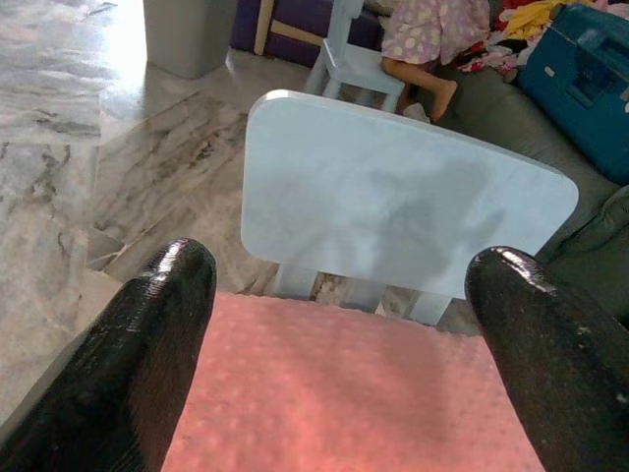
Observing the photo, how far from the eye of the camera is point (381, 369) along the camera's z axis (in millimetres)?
440

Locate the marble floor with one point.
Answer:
(119, 59)

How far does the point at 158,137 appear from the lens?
1362 millimetres

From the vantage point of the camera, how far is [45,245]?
0.96 metres

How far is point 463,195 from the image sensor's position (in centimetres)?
42.5

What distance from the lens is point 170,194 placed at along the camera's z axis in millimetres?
1193

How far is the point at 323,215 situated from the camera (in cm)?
43.4

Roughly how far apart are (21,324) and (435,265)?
847 mm

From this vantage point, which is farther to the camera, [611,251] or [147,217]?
[147,217]

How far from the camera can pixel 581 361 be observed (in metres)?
0.07

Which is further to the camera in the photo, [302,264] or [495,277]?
[302,264]

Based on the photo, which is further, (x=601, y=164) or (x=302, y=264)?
(x=601, y=164)

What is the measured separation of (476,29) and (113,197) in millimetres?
1438

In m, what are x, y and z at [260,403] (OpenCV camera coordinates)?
(-0.053, 0.158, 0.377)

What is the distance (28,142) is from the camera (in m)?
1.18

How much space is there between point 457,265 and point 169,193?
3.119 feet

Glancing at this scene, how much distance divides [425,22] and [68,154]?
1.29 meters

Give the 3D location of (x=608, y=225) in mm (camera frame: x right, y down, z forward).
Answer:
(669, -23, 918)
